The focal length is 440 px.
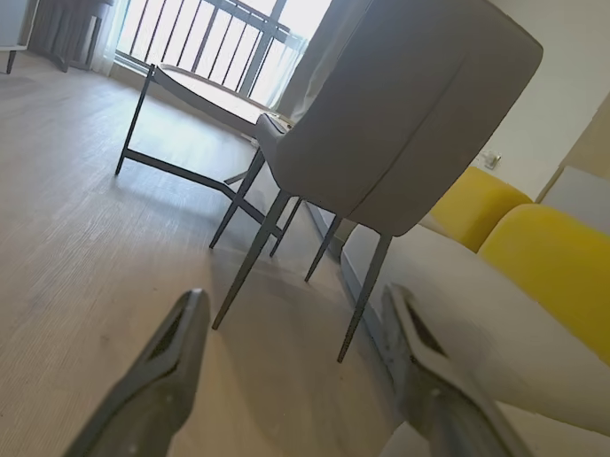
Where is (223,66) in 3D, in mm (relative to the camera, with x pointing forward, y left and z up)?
(3780, 701, 1400)

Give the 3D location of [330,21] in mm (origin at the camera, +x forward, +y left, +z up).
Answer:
(3328, -190, 1575)

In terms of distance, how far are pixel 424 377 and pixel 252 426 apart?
90.0 centimetres

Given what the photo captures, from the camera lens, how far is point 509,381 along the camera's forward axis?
2.971 feet

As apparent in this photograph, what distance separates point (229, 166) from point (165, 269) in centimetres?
139.0

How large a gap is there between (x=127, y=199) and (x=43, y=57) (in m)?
2.31

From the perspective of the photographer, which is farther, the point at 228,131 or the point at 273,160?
the point at 228,131

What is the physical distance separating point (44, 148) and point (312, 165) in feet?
4.13

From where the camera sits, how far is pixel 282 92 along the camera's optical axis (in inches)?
136.51

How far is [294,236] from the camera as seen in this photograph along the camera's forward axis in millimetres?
2076

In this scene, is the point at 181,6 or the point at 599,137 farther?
the point at 181,6

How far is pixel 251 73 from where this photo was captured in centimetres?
382.1

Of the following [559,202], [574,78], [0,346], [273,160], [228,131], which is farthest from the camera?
[228,131]

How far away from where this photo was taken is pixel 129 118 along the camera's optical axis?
2.67 meters

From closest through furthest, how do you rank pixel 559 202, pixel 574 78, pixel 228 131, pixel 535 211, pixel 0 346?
pixel 0 346 < pixel 535 211 < pixel 559 202 < pixel 574 78 < pixel 228 131

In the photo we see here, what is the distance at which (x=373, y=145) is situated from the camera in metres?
0.98

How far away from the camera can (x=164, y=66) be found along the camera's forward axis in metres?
1.70

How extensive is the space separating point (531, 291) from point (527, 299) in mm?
253

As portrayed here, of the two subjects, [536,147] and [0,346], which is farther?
[536,147]

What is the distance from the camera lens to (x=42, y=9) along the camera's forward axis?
9.869 feet

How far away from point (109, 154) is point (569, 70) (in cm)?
252.1

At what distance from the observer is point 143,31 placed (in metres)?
3.54

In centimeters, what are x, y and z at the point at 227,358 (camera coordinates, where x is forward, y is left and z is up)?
(105.1, 19.1, -31.8)
